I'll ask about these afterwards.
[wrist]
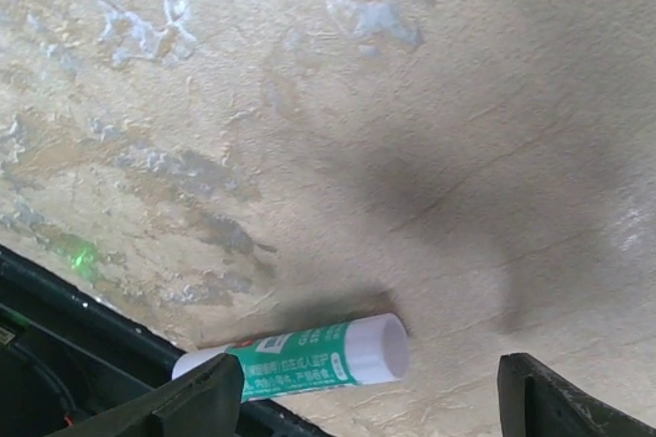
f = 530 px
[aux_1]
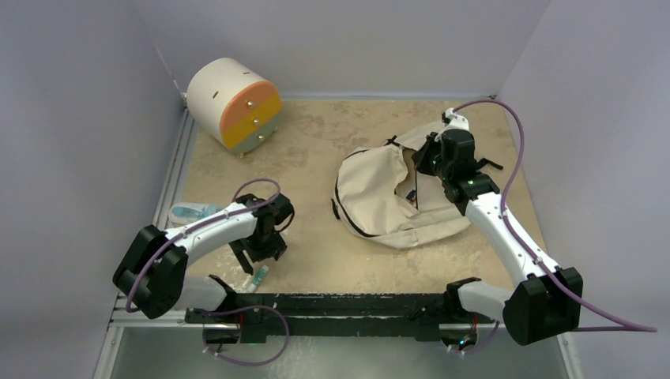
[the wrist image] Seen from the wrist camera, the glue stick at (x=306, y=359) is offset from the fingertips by 21mm to the left.
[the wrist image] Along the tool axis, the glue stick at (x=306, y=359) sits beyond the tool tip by 6mm.
